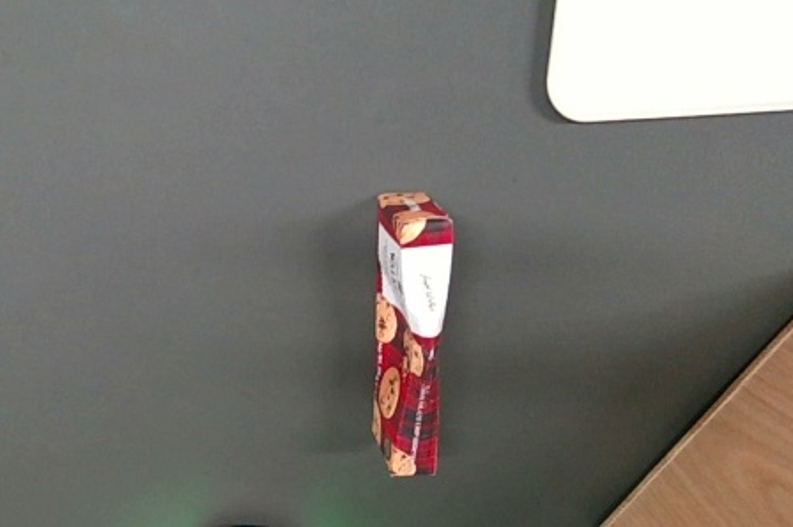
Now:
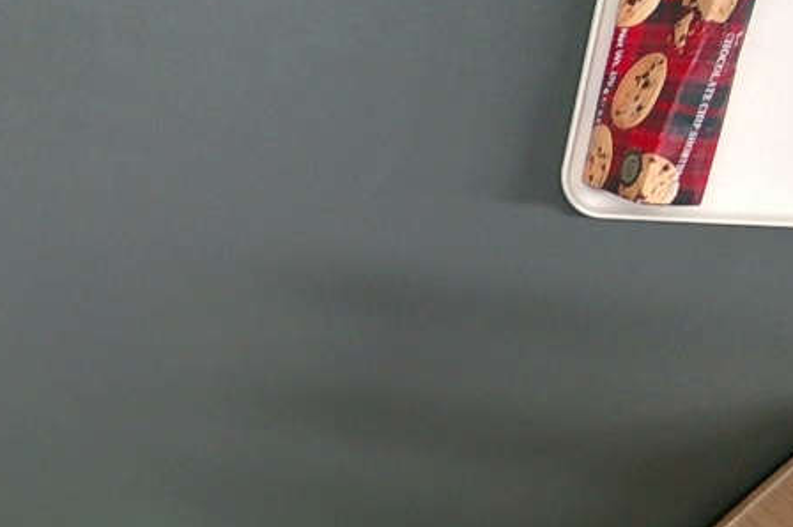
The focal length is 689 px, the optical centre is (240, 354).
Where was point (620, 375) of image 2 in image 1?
[617, 270]
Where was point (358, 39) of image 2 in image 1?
out of view
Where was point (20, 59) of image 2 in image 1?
[36, 27]
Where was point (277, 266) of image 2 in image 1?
[291, 198]
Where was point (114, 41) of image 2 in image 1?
[122, 1]
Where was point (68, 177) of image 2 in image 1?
[90, 135]
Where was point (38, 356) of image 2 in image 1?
[77, 307]
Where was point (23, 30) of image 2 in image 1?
out of view
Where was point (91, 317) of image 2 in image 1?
[123, 265]
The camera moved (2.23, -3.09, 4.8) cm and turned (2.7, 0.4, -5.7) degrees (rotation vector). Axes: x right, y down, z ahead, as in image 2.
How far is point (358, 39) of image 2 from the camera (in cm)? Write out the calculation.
In image 1: out of view, so can't triangulate
Estimated depth ≈ 48.1 cm
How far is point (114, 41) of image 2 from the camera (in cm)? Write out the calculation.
In image 1: (122, 1)
Lens distortion: small
With the camera's turn undone = (122, 1) rotated by (-2.7, -0.4, 5.7) degrees = (153, 31)
Shift in x = 153 − 114 = 39 px
Pixels from centre = 153 − 240 = -87 px
Depth = (focal length × move right − pixels from centre × move ahead) / shift = (689 × 2.23 − (-87) × 4.8) / 39 = (1536.47 − (-417.6)) / 39 = 1954.07 / 39 = 50.1 cm
